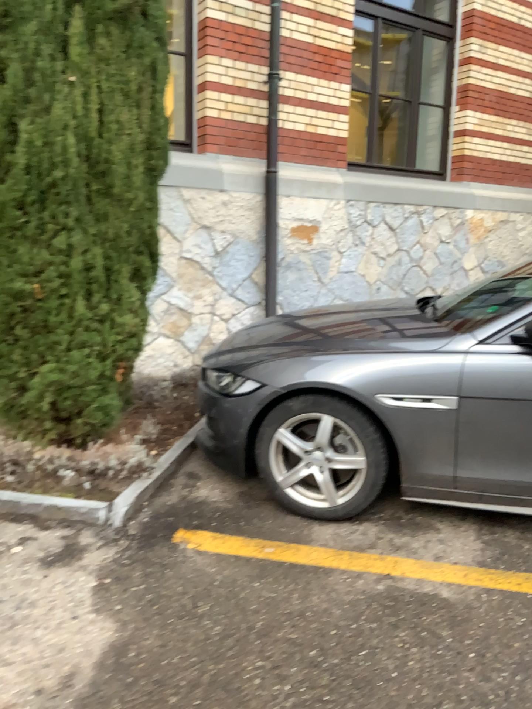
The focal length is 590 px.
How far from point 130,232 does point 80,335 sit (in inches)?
24.5

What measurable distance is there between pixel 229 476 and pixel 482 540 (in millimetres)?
1333

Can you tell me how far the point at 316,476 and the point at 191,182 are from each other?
3021 millimetres

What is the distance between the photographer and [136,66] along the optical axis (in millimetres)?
2979

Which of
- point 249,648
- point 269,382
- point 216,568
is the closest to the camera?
point 249,648

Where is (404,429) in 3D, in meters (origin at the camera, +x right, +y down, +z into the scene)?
(0.63, 0.37, 2.67)

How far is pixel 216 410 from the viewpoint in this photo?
2.99m

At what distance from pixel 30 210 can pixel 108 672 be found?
205 cm

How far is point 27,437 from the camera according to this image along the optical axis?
315 cm

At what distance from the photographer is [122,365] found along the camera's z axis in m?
3.37

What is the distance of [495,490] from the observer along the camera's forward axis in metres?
2.62

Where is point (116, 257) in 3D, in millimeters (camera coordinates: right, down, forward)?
(-790, -474, 3156)

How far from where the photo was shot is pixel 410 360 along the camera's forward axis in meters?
2.63

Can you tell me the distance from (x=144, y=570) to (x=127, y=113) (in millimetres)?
2172

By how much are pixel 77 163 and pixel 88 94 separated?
337 millimetres

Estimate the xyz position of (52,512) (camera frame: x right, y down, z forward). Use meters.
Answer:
(-1.00, 0.78, 2.80)

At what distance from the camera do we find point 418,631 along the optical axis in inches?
82.5

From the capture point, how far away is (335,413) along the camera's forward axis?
2752mm

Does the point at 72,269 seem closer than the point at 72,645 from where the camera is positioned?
No

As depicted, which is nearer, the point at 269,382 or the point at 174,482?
the point at 269,382

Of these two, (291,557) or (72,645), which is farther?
(291,557)

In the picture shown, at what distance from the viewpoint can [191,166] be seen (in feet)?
16.3

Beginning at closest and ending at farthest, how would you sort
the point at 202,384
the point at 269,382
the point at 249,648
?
the point at 249,648 → the point at 269,382 → the point at 202,384
